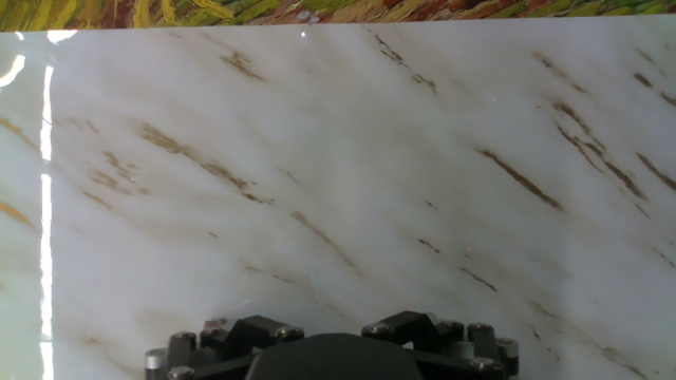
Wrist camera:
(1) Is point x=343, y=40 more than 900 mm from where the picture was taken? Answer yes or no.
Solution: no
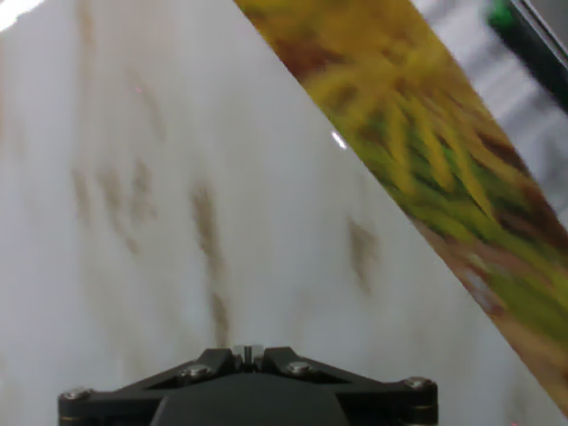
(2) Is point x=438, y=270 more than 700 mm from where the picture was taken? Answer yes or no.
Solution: no
